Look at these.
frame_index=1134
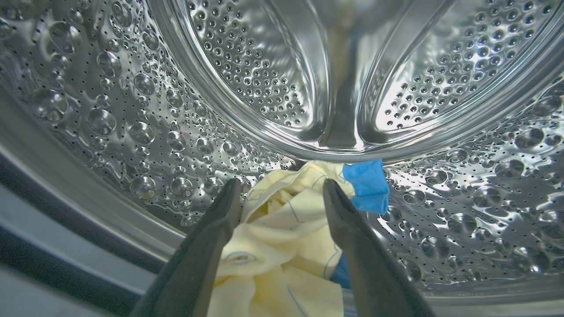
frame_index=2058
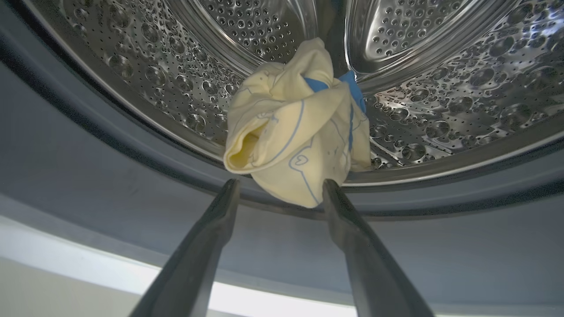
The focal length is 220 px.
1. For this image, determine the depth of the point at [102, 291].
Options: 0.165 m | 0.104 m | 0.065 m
0.165 m
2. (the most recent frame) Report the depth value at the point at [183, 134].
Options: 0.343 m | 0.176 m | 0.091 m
0.176 m
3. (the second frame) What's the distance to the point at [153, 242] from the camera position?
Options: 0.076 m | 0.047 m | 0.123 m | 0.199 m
0.123 m
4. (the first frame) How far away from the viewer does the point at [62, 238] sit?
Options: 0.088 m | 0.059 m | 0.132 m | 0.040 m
0.088 m
